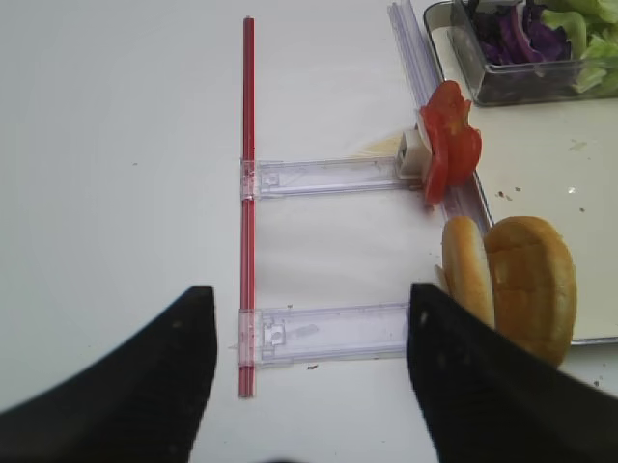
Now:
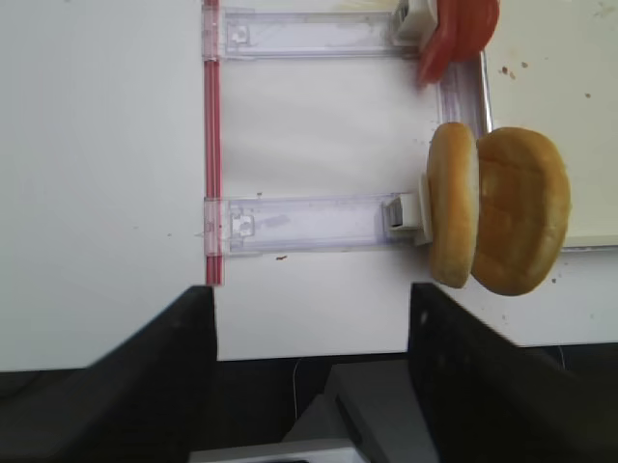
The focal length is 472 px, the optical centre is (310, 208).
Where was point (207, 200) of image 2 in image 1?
[241, 311]
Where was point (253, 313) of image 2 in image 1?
[285, 427]
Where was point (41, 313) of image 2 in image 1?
hidden
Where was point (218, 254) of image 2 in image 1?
[251, 364]
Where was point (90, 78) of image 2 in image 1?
[147, 218]
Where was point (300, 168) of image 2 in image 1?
[327, 281]
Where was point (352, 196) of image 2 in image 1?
[377, 304]
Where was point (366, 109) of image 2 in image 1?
[382, 230]
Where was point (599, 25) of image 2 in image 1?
[575, 156]
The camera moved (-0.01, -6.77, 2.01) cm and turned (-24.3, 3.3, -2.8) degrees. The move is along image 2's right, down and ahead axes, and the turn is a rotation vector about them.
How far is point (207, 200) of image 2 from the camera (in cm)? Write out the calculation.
Same point in image 1: (241, 311)
Lens distortion: small
Without the rotation = (241, 311) rotated by (24.3, -3.3, 2.8) degrees = (213, 104)
Shift in y = 104 - 200 = -96 px
Pixels from centre = 104 - 208 = -104 px
Depth = (focal length × move down - pixels from centre × move ahead) / shift = (472 × (-6.77) - (-104) × 2.01) / (-96) = (-3195.44 - (-209.04)) / (-96) = -2986.4 / (-96) = 31.1 cm
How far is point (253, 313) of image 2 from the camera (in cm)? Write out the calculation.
Same point in image 1: (285, 427)
Lens distortion: small
Without the rotation = (285, 427) rotated by (24.3, -3.3, 2.8) degrees = (256, 211)
Shift in y = 211 - 313 = -102 px
Pixels from centre = 211 - 208 = 3 px
Depth = (focal length × move down - pixels from centre × move ahead) / shift = (472 × (-6.77) - 3 × 2.01) / (-102) = (-3195.44 - 6.03) / (-102) = -3201.47 / (-102) = 31.4 cm
